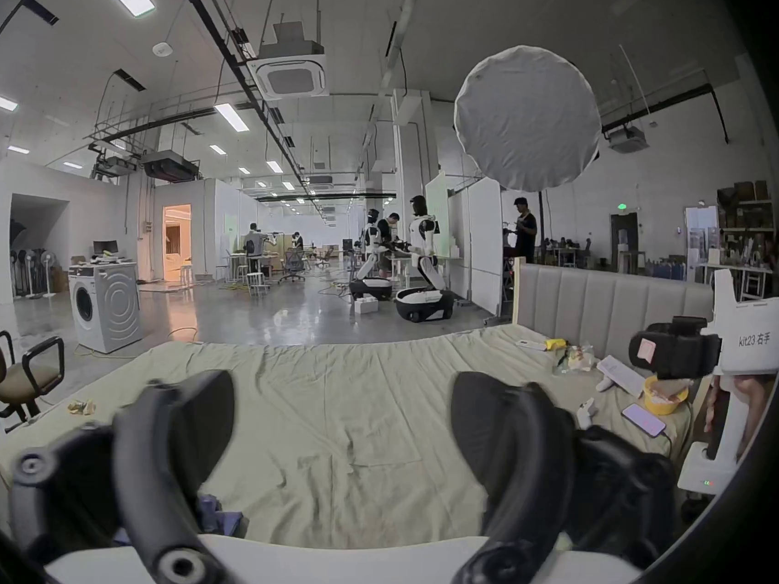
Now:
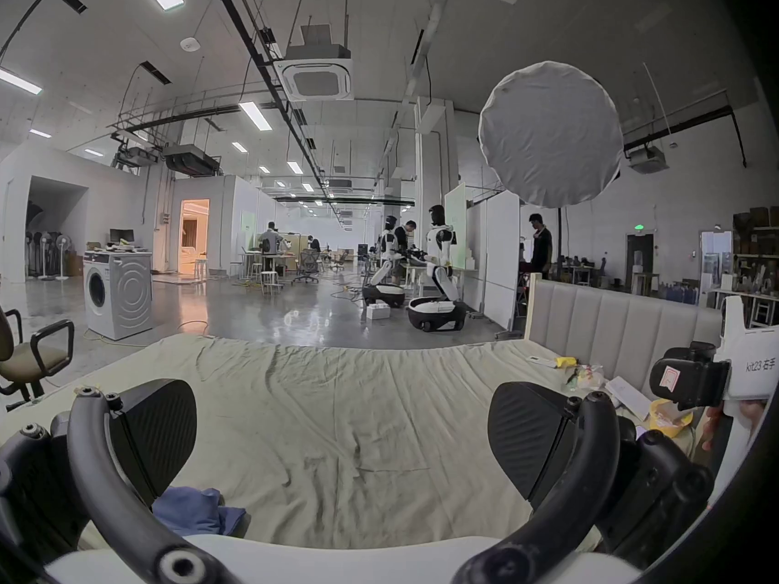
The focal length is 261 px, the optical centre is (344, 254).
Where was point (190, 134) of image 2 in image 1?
[167, 140]
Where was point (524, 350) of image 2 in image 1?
[513, 335]
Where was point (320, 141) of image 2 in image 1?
[298, 139]
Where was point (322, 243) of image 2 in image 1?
[306, 241]
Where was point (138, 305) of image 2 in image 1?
[126, 316]
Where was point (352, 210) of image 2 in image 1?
[334, 206]
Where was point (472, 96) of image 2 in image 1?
[449, 86]
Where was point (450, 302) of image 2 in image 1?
[437, 291]
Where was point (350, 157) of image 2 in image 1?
[329, 153]
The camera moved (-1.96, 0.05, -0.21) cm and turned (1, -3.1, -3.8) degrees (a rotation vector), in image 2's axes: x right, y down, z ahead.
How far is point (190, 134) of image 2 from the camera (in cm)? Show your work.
Match in image 1: (167, 140)
Lens distortion: too large to triangulate
Depth by eye ≈ 637.8 cm
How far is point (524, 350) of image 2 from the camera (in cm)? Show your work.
Match in image 1: (513, 335)
Lens distortion: too large to triangulate
Depth by eye ≈ 105.1 cm
